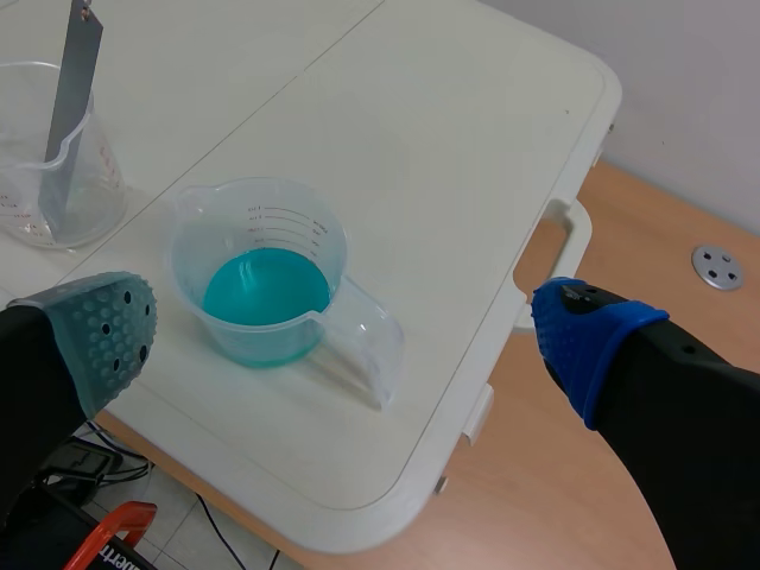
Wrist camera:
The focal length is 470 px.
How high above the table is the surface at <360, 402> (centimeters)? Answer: 0.0
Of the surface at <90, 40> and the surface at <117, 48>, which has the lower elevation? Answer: surface at <117, 48>
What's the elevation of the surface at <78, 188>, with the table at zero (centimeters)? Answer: 4.2
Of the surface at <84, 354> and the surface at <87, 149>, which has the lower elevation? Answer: surface at <87, 149>
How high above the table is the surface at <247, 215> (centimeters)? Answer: 6.6
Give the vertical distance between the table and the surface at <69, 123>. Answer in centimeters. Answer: 8.0
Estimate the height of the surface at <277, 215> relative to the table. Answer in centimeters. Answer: 6.8
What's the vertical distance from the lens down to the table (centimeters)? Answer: 30.4
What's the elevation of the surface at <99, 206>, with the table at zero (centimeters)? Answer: 2.0
